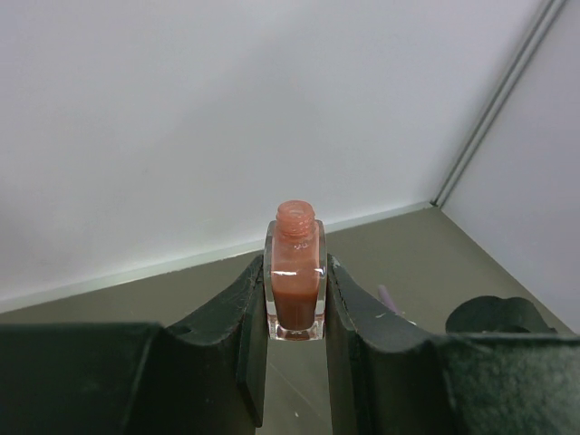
The physical length of the nail polish bottle comes to roughly 4.9 cm.
Measured from the camera, the nail polish bottle is 11.4 cm away.
To fit around the nail polish bottle, the fingers should spread 2.0 cm.
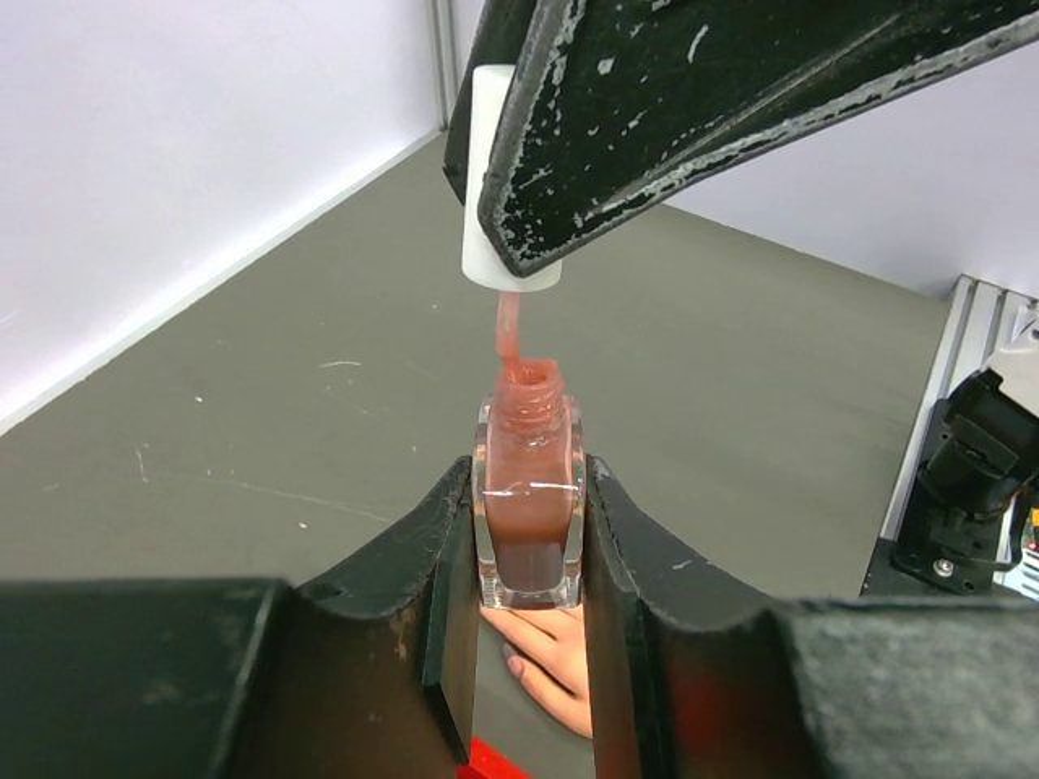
The physical length of the polish bottle comes to roughly 4.9 cm.
Measured from the camera, the polish bottle is 11.3 cm away.
To fit around the polish bottle, the fingers should spread 2.0 cm.
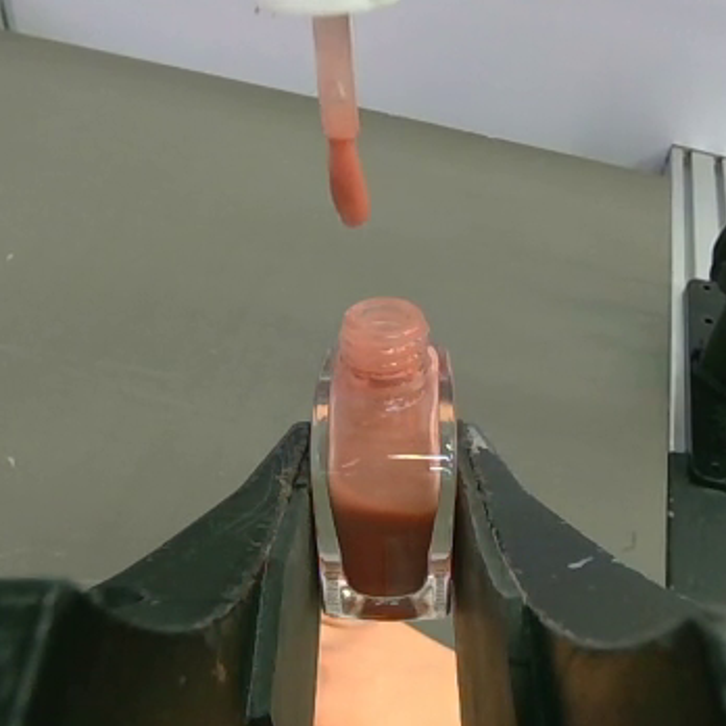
Measured from the camera, the nail polish bottle is 11.3 cm away.
